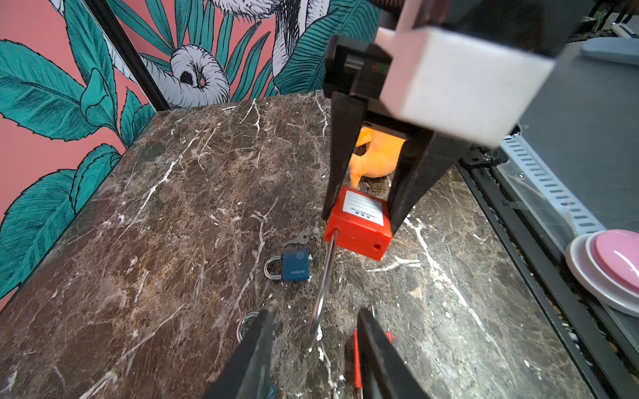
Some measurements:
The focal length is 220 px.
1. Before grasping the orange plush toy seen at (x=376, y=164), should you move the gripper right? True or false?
True.
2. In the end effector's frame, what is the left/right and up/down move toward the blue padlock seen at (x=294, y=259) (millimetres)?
Left 22 mm, down 124 mm.
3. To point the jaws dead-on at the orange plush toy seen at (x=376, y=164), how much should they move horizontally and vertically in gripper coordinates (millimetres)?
Right 105 mm, down 35 mm.
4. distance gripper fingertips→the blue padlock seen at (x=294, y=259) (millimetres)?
213 mm.
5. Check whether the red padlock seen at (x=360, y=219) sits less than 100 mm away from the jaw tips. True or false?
True.
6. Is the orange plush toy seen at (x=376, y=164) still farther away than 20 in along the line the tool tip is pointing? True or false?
False.
